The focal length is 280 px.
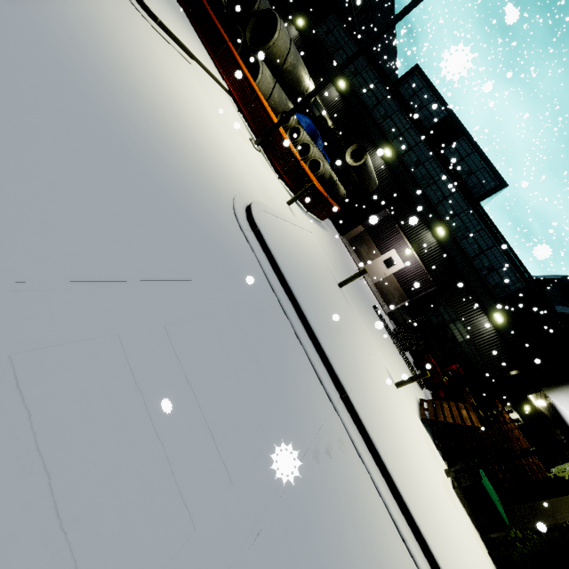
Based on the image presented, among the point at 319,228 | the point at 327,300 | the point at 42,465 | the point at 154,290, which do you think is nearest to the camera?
the point at 42,465

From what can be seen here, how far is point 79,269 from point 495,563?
13306 mm

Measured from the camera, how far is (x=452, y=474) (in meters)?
9.30

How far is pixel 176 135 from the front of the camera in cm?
633

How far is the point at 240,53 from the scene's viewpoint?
1470 cm

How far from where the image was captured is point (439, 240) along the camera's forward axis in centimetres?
1752

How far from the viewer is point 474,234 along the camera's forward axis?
16922 millimetres

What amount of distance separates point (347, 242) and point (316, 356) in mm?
15886

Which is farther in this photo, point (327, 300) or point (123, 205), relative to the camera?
point (327, 300)

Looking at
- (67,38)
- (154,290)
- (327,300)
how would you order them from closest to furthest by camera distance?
(154,290) < (67,38) < (327,300)

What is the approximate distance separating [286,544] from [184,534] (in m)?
1.41

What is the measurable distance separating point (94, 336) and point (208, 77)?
1260cm

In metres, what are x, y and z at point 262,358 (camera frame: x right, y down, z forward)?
(-0.35, 1.20, 4.59)

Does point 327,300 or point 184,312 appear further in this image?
point 327,300

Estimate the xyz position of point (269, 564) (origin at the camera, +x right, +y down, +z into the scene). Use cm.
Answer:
(-15, 281, 286)

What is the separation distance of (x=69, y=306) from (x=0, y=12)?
4369 millimetres

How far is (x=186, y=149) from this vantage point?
6379 millimetres

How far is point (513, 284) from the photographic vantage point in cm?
1622

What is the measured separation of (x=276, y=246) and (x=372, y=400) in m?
4.60

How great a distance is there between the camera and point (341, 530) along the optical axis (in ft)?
13.2

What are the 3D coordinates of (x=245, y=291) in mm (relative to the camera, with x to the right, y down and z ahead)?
(-718, 124, 5281)

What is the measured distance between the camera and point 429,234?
1773 cm

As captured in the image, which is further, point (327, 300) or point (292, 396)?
point (327, 300)
